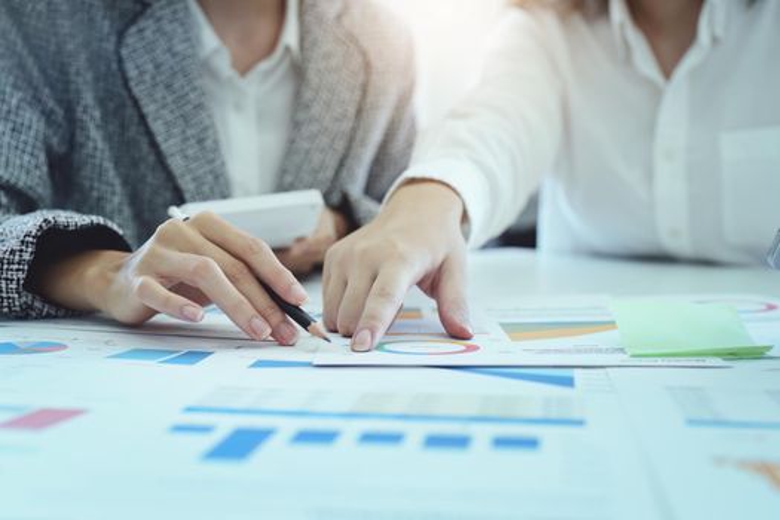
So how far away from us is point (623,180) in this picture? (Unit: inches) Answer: 49.8
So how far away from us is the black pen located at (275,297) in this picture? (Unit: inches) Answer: 32.7
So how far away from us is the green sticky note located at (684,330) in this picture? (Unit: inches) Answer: 32.0
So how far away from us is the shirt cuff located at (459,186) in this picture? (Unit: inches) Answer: 40.5
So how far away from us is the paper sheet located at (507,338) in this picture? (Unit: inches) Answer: 32.6
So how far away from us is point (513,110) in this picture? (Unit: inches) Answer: 47.3
